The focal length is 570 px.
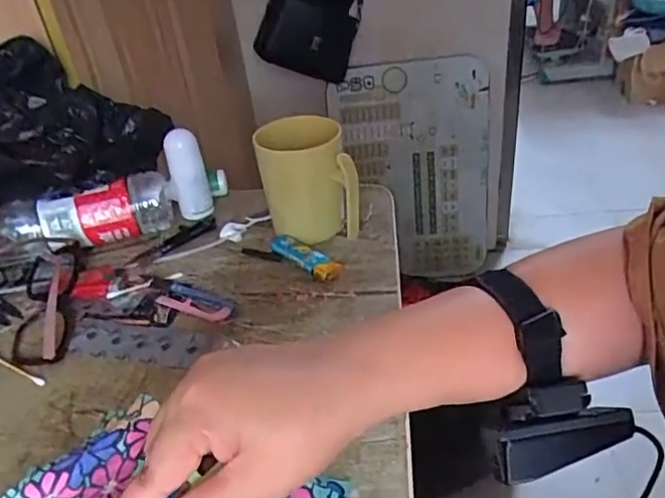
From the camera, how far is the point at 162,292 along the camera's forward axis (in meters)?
0.52

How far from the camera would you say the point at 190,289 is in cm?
51.5

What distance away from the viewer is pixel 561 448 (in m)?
0.28

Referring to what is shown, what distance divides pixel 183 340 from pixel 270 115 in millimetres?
1064

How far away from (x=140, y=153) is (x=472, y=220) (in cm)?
116.1

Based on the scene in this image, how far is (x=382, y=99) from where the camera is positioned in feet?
4.67

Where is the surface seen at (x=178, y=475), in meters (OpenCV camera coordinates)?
(-0.065, 0.096, 0.241)

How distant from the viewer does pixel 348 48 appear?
4.514 ft

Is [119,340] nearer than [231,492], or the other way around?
[231,492]

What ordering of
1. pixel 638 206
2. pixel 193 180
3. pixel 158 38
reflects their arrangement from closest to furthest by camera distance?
pixel 193 180
pixel 158 38
pixel 638 206

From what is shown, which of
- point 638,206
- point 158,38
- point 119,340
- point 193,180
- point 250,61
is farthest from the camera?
point 638,206

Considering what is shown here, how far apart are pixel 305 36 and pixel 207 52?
424mm

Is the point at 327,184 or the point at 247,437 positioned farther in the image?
the point at 327,184

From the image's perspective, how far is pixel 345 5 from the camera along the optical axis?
1.28 meters

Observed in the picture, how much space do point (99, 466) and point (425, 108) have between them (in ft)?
4.21

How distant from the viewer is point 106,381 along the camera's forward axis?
447mm

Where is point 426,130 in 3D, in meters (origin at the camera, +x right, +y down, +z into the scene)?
(0.239, -0.303, 1.457)

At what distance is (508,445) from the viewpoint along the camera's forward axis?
27.6 centimetres

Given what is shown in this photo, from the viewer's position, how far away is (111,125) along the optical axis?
576 mm

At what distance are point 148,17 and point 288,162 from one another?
0.39 metres

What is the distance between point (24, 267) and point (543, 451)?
50.2cm

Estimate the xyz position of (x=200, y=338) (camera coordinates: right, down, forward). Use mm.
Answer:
(-109, 74, 473)

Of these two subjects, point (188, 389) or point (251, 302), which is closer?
point (188, 389)
